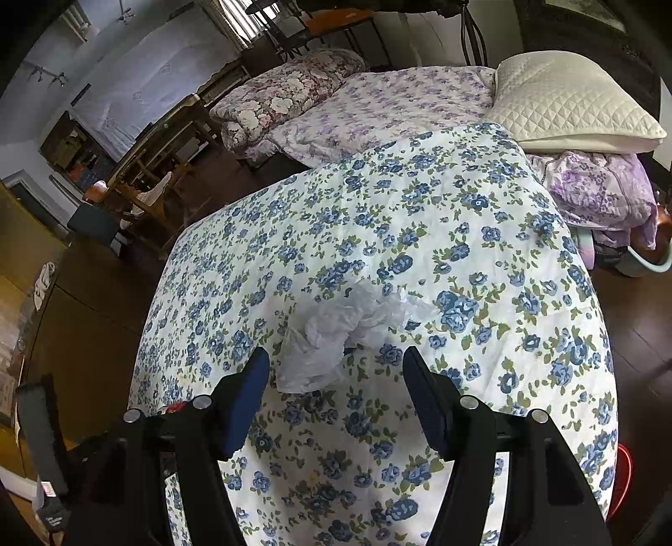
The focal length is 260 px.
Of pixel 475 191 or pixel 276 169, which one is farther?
pixel 276 169

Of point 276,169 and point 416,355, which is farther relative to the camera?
point 276,169

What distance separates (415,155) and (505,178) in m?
0.096

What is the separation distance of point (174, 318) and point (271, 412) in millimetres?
188

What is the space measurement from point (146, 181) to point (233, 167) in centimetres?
72.9

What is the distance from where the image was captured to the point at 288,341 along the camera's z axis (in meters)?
0.183

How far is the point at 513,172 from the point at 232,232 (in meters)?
0.306

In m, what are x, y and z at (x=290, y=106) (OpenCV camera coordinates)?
(-0.213, -0.817, 0.951)

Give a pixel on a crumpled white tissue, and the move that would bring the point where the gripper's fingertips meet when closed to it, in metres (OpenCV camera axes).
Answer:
[336,336], offset (-0.002, -0.004, 0.037)

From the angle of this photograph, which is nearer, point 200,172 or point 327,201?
point 327,201

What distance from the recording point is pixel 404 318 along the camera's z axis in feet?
0.510

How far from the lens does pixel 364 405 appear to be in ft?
0.455

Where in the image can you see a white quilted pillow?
(576,100)

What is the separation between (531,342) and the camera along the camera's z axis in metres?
0.112

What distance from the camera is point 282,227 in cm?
25.7

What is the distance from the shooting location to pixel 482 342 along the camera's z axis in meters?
0.127

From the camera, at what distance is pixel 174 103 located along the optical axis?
190.6cm

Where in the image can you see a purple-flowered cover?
(387, 105)

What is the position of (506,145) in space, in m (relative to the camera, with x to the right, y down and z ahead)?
(0.165, -0.139, 0.185)

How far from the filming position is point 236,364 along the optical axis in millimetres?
193
